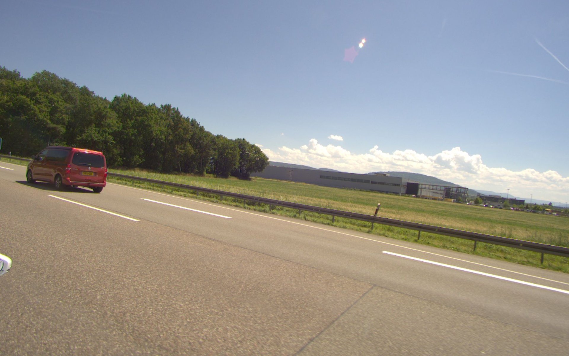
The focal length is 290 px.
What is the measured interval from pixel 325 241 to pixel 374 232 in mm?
5205

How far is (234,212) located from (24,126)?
71558 millimetres

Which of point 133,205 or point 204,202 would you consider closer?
point 133,205

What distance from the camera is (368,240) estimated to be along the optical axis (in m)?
10.7

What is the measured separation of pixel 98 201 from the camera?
11.6 meters

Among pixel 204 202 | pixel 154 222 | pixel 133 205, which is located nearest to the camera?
pixel 154 222

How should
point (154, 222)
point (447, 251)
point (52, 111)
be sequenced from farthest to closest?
point (52, 111)
point (447, 251)
point (154, 222)

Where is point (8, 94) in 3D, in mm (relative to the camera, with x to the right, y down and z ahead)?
(-59423, -18921, 62635)

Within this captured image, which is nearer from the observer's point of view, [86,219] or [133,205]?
[86,219]

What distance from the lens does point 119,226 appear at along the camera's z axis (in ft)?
24.0

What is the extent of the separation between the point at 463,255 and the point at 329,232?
178 inches

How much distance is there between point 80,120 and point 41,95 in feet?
44.2

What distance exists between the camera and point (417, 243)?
1163 cm

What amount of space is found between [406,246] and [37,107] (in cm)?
8027

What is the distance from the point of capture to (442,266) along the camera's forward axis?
7449mm

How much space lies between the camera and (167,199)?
53.0 feet

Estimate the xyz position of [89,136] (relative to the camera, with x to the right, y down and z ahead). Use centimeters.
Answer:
(-4889, -1192, 7284)

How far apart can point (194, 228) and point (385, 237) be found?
7.70 m

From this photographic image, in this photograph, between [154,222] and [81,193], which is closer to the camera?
[154,222]

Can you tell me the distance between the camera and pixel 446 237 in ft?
44.5

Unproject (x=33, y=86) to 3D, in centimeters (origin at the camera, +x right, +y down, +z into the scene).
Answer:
(-5575, -2108, 6454)

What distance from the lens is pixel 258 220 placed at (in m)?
12.0

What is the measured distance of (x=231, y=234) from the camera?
26.6ft
